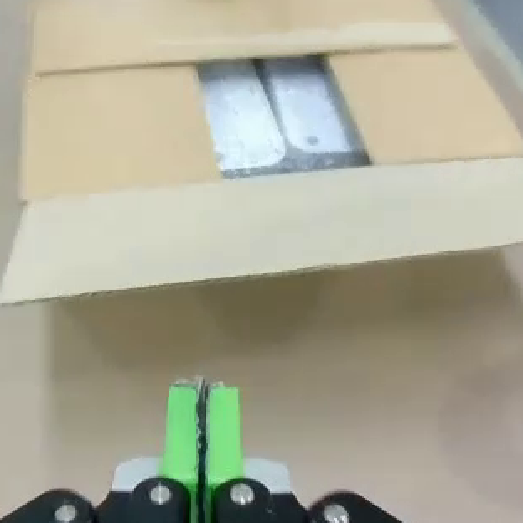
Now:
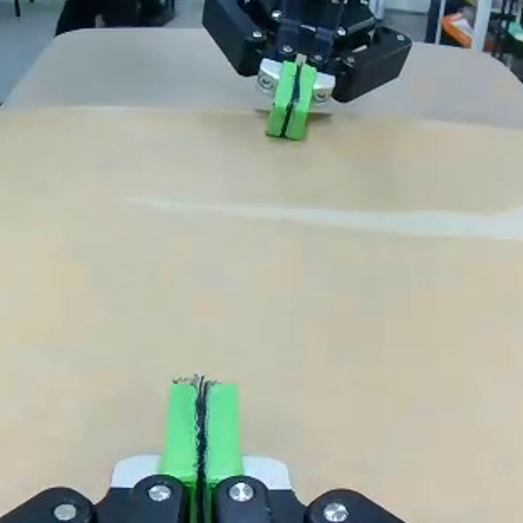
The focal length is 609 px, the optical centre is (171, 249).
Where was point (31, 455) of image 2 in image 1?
[148, 156]
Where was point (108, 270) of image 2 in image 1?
[147, 76]
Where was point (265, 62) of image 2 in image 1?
out of view
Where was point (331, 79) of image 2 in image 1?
out of view
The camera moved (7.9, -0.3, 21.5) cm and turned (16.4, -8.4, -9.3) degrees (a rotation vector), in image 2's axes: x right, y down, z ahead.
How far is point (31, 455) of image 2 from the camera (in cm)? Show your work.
Same point in image 1: (148, 156)
Lens distortion: too large to triangulate
Depth ~ 15.6 cm
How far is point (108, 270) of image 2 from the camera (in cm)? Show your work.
Same point in image 1: (147, 76)
Lens distortion: small
With the camera's turn undone = (147, 76) rotated by (-16.4, 8.4, 9.3) degrees = (250, 259)
Shift in x = 250 - 108 = 142 px
Pixels from centre = 250 - 171 = 79 px
Depth = (focal length * move right - pixels from centre * move ahead) / shift = (609 * 7.9 - 79 * 21.5) / 142 = (4811.1 - 1698.5) / 142 = 3112.6 / 142 = 21.9 cm
